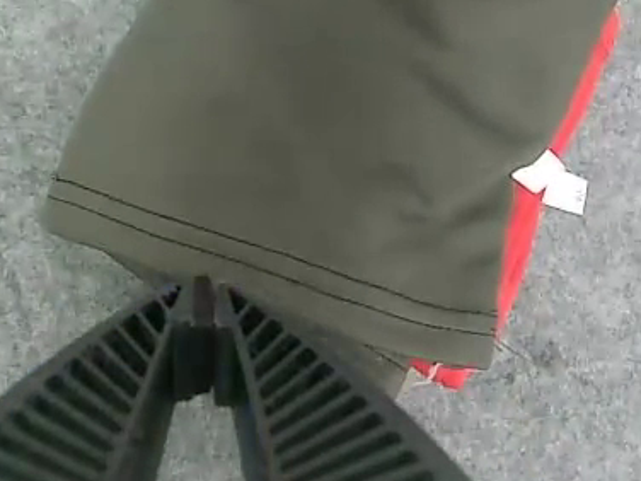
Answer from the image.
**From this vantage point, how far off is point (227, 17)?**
266 millimetres

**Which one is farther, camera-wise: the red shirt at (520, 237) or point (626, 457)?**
point (626, 457)

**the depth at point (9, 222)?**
290 millimetres

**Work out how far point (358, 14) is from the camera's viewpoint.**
269 millimetres

